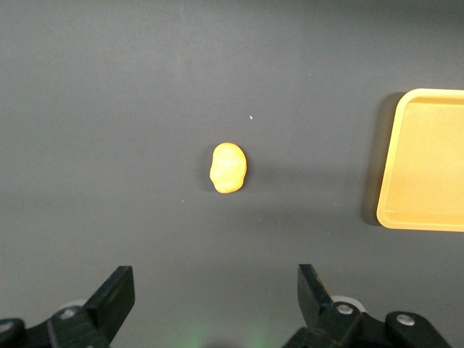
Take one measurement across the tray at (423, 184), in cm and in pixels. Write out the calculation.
Real span: about 26.3 cm
Opposite edges: (420, 229), (426, 89)
Span in pixels = sqrt((426 - 420)^2 + (229 - 89)^2) = 140 px
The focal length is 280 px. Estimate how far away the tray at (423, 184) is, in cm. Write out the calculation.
Distance = focal length * real span / span in pixels = 280 * 26.3 / 140 = 52.6 cm
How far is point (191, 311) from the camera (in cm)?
64.4
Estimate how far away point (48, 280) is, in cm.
63.0
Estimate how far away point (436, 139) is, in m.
0.522
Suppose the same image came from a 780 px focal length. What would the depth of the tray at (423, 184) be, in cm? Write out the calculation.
Distance = focal length * real span / span in pixels = 780 * 26.3 / 140 = 146.5 cm
